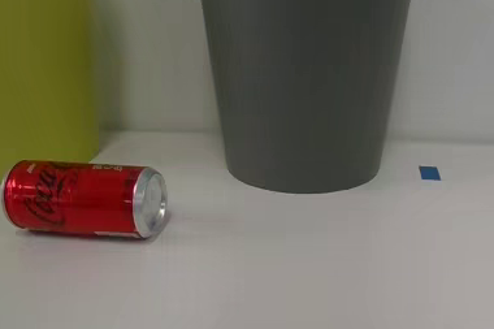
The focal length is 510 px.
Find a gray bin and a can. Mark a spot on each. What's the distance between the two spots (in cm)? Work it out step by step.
Gray bin: pixel (306, 27), depth ≈ 39.1 cm
Can: pixel (60, 198), depth ≈ 35.8 cm
Offset across the image ≈ 21.8 cm
Depth offset = 39.1 - 35.8 = 3.3 cm
Distance = √(offset across the image² + depth offset²) = √(21.8² + 3.3²) = 22.0 cm
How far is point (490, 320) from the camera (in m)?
0.306
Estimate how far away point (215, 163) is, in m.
0.534
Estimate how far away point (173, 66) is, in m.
0.591
